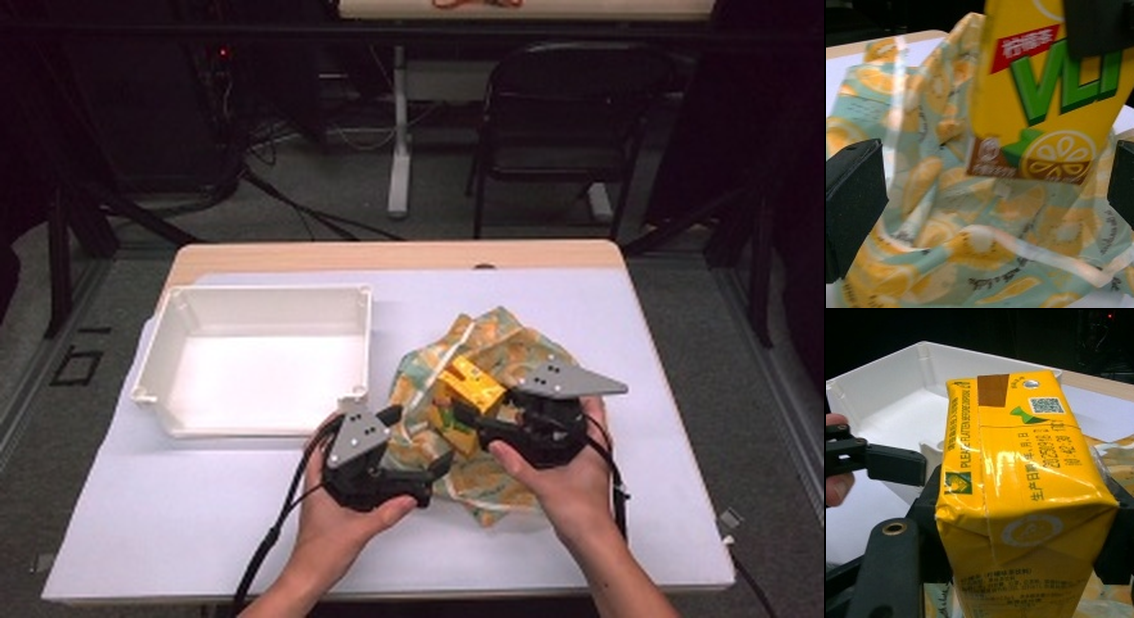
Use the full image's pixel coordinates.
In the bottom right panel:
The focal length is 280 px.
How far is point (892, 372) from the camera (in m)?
0.478
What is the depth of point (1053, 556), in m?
0.074
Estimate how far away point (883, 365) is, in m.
0.461
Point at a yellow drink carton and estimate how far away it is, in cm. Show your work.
Position in the image: (1019, 496)
Opposite edges: (939, 494), (1111, 494)
Apparent size = 1111 - 939 = 172 px
Real size ≈ 4.1 cm
Depth = focal length * real size / apparent size = 280 * 4.1 / 172 = 6.7 cm
